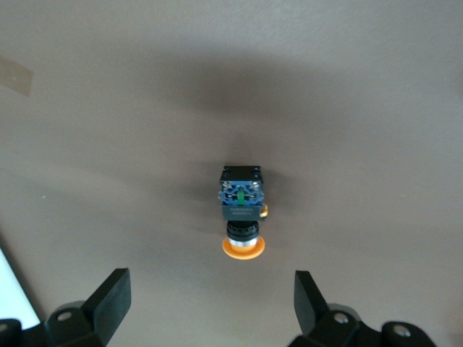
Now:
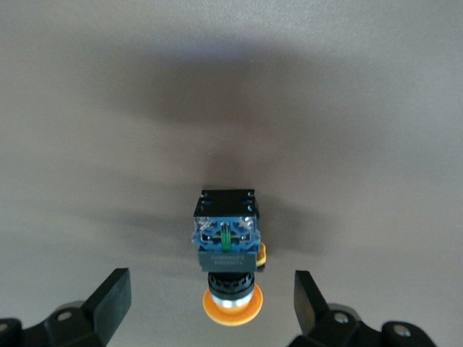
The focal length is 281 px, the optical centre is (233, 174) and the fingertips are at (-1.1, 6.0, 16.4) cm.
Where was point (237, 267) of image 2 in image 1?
[247, 217]
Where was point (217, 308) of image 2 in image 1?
[232, 248]
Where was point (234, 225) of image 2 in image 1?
[246, 186]
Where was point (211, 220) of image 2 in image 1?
[231, 183]
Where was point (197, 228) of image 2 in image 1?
[221, 188]
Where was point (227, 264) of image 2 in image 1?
[241, 215]
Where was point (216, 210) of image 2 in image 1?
[235, 177]
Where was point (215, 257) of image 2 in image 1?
[233, 209]
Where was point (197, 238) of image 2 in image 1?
[222, 196]
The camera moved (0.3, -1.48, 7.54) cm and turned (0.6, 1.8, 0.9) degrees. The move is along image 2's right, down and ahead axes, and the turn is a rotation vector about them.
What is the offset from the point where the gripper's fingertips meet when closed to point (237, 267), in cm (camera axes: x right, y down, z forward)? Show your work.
Match in image 1: (247, 217)
Lens distortion: small
Without the rotation = (247, 217) rotated by (-0.6, -1.8, -0.9) degrees = (239, 220)
Parallax in y = 220 - 267 = -47 px
Pixels from centre = 220 - 174 = 46 px
Depth = (focal length * move down - pixels from centre * move ahead) / parallax = (281 * (-1.48) - 46 * 7.54) / (-47) = (-415.88 - 346.84) / (-47) = -762.72 / (-47) = 16.2 cm
Right of the camera = (x - centre x) * depth / focal length = (237 - 233) * 16.2 / 281 = 0.2 cm
Down from the camera = (y - centre y) * depth / focal length = (267 - 174) * 16.2 / 281 = 5.4 cm
From the fingertips = (right, down, depth) - fingertips = (0.2, 5.4, 16.2) - (-1.1, 6.0, 16.4) = (1.3, -0.6, -0.2) cm
Between the fingers? yes
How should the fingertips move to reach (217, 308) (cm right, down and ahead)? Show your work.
Match in image 1: (232, 248)
Lens distortion: small
Without the rotation = (232, 248) rotated by (-0.6, -1.8, -0.9) degrees = (224, 251)
Parallax in y = 251 - 308 = -57 px
Pixels from centre = 251 - 174 = 77 px
Depth = (focal length * move down - pixels from centre * move ahead) / parallax = (281 * (-1.48) - 77 * 7.54) / (-57) = (-415.88 - 580.58) / (-57) = -996.46 / (-57) = 17.5 cm
Right of the camera = (x - centre x) * depth / focal length = (217 - 233) * 17.5 / 281 = -1.0 cm
Down from the camera = (y - centre y) * depth / focal length = (308 - 174) * 17.5 / 281 = 8.3 cm
From the fingertips = (right, down, depth) - fingertips = (-1.0, 8.3, 17.5) - (-1.1, 6.0, 16.4) = (0.1, 2.3, 1.1) cm
Between the fingers? no
